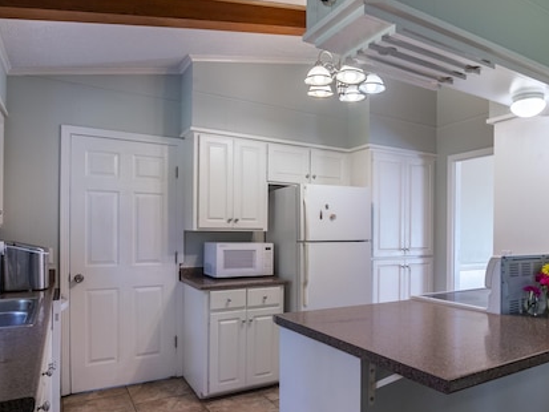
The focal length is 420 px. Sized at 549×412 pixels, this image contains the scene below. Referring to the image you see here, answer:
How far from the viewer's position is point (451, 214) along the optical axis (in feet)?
13.4

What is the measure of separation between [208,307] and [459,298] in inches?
70.3

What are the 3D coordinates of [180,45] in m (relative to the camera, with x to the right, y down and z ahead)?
(-0.69, -1.18, 3.26)

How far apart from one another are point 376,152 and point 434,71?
2168mm

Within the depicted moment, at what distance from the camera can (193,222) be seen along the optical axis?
11.1ft

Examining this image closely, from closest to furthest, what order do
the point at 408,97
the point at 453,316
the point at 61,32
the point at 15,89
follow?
the point at 453,316 < the point at 61,32 < the point at 15,89 < the point at 408,97

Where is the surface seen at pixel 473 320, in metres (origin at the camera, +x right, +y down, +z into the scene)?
(0.87, 0.50, 1.73)

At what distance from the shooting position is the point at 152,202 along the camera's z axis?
11.9ft

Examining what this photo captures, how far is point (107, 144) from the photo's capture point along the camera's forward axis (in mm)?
3502

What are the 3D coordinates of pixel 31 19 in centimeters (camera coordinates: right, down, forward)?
(-126, -98, 239)

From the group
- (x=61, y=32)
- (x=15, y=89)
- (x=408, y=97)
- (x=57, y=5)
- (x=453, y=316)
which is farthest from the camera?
(x=408, y=97)

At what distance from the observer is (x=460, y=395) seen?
165 cm

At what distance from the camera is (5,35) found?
8.88 ft

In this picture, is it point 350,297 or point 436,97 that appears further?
point 436,97

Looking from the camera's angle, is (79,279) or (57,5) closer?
(57,5)

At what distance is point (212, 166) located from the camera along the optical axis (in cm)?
345

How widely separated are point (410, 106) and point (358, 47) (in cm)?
278

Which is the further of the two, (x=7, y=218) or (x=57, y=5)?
(x=7, y=218)

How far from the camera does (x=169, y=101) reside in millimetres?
3740

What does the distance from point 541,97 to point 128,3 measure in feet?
7.47

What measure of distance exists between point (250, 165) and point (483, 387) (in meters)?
2.47

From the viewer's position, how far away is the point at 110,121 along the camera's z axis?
3530mm

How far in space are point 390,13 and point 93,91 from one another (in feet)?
8.97
